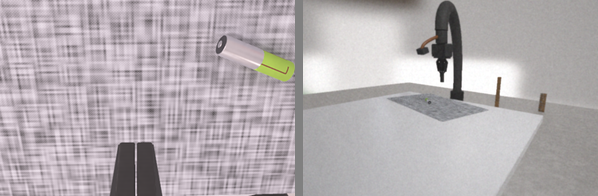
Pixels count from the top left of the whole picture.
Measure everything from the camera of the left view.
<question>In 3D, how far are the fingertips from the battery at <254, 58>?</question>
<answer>about 14.0 cm</answer>
